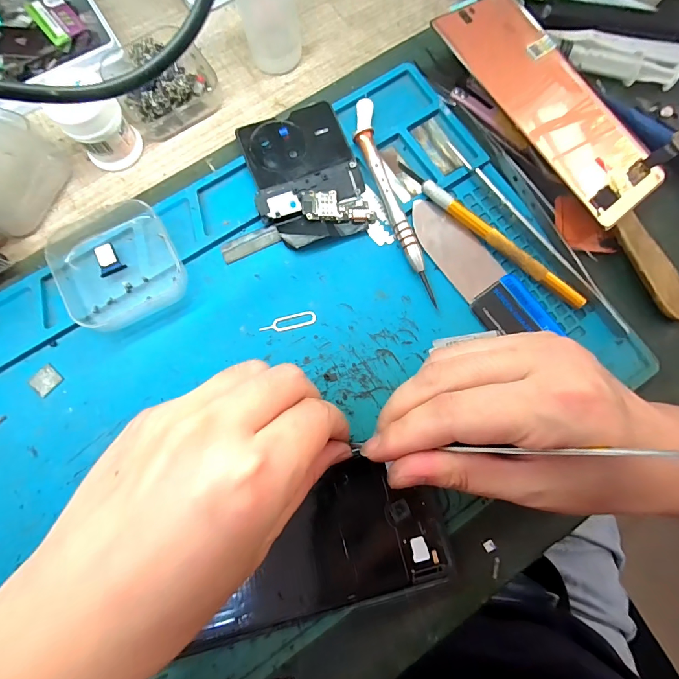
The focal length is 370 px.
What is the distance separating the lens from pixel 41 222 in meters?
0.23

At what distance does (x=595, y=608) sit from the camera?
386 millimetres

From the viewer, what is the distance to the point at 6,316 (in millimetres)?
208

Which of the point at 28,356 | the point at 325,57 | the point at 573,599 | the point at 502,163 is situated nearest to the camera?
the point at 28,356

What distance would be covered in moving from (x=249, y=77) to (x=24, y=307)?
0.671 ft

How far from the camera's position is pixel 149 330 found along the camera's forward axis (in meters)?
0.21

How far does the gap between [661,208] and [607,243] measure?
0.04 meters

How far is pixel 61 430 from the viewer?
7.89 inches

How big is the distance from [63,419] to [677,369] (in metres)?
0.35

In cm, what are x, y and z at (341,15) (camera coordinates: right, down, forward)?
(0.2, -23.2, 26.4)

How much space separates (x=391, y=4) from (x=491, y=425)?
303 millimetres

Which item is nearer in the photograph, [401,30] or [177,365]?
[177,365]

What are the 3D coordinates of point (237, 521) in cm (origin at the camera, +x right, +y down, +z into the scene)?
(-3.2, 5.7, 11.5)

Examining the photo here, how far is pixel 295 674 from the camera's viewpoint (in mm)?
181

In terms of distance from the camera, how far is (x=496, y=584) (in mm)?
189

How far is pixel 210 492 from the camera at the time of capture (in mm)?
115

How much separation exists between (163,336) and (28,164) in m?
0.14

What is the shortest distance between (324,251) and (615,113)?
20.7 centimetres

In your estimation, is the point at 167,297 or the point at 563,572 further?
the point at 563,572

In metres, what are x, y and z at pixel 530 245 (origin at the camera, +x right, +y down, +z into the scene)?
(0.118, -0.058, 0.226)

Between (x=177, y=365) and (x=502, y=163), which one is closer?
(x=177, y=365)

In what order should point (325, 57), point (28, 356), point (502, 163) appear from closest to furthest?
point (28, 356) → point (502, 163) → point (325, 57)

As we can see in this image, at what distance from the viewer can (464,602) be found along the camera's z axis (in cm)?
18.9
